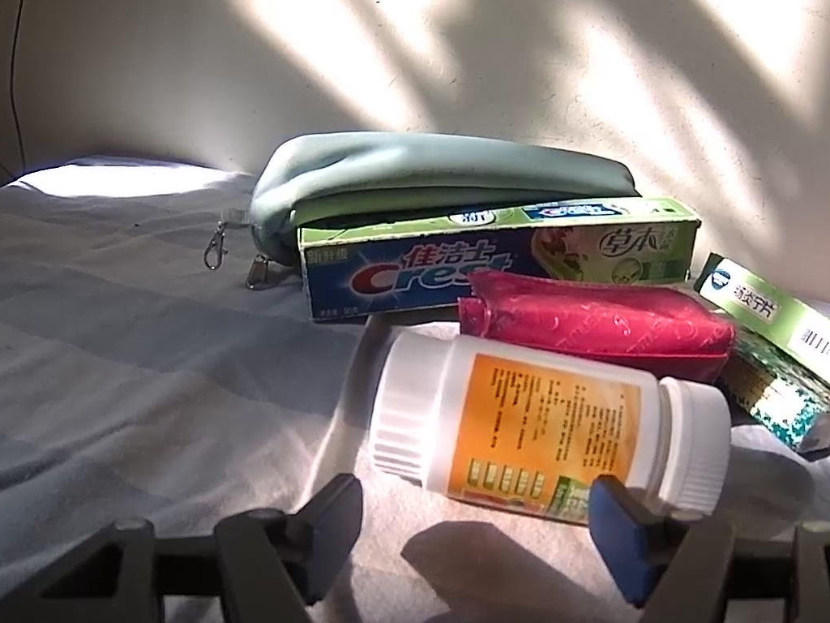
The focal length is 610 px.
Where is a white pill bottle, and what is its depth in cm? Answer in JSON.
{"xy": [489, 423], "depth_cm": 16.7}
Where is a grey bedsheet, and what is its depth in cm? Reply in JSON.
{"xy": [49, 368], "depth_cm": 20.8}
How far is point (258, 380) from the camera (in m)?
0.23
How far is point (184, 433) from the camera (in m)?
0.20
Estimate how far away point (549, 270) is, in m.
0.29
